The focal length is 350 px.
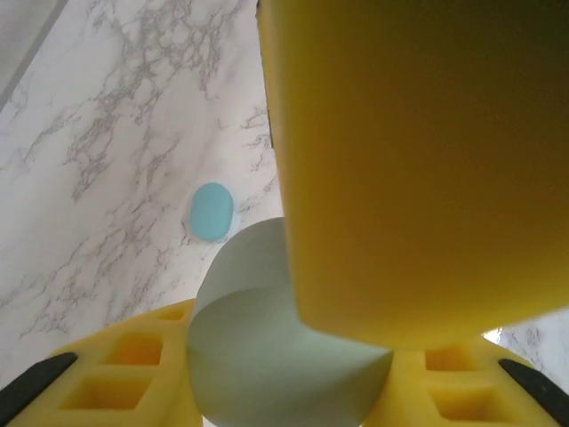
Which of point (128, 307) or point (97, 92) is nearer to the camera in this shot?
point (128, 307)

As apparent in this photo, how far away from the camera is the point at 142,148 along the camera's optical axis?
1.352 ft

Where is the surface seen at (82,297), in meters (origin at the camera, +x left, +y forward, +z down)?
(0.215, 0.368, 0.091)

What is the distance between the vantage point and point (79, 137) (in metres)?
0.429

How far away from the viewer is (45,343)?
14.10 inches

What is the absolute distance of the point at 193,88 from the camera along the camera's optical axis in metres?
0.428

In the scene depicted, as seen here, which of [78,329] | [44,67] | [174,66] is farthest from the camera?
[44,67]

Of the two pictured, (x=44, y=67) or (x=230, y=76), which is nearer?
(x=230, y=76)

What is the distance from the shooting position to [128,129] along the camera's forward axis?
422 mm

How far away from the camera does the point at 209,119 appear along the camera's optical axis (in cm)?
41.1

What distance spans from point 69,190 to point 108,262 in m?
0.108

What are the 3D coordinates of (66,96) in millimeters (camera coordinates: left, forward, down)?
(285, 451, -153)

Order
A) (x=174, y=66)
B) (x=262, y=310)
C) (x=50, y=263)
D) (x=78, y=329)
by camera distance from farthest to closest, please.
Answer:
(x=174, y=66)
(x=50, y=263)
(x=78, y=329)
(x=262, y=310)

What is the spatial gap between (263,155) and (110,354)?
0.340 m

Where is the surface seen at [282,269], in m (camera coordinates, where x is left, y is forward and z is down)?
(0.000, 0.061, 0.010)

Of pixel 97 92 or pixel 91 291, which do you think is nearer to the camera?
pixel 91 291

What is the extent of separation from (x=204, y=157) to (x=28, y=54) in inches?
12.77

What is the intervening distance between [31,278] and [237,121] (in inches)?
11.45

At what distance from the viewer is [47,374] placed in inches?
2.07

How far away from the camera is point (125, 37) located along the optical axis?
467 mm

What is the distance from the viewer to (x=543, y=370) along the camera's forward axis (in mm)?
294

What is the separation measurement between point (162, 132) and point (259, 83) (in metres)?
0.131

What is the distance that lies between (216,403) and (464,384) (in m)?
0.043
